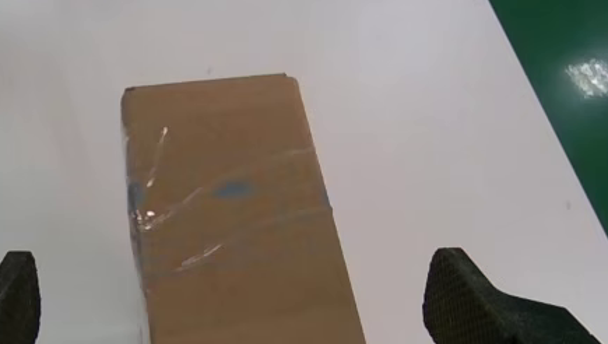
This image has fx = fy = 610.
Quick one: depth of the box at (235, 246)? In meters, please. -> Roughly 0.15 meters from the viewpoint.
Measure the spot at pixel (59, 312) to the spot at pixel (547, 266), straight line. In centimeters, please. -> Best guess: 31 centimeters.
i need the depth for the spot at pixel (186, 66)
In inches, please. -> Approximately 18 inches.
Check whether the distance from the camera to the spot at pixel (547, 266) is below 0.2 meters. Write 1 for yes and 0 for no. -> 0
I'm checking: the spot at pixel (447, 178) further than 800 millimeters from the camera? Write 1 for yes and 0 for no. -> 0
